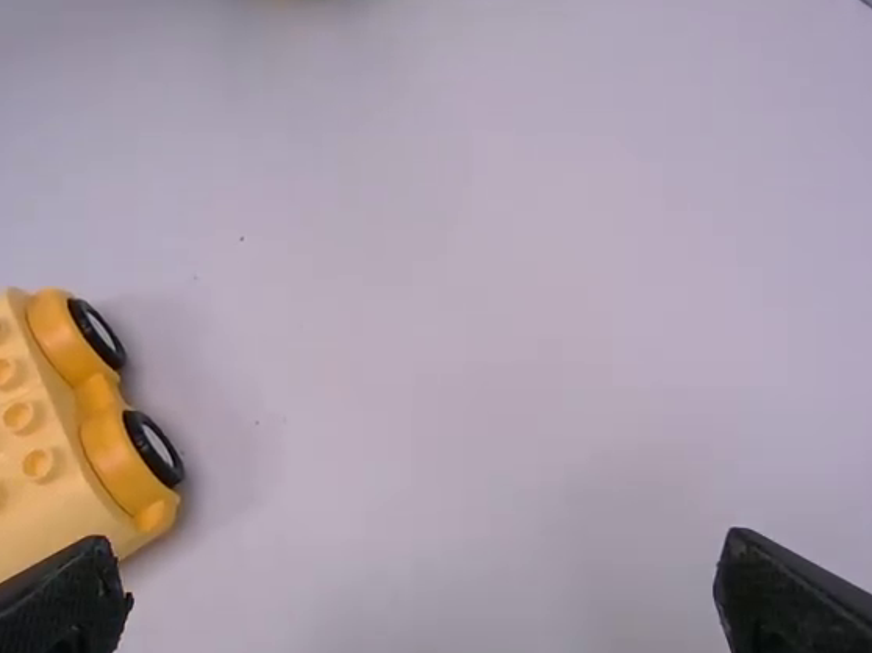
[INFO] distance from camera to the studded yellow block located at x=17, y=406: 16.9 cm
[INFO] the studded yellow block located at x=17, y=406 left or right of hand: left
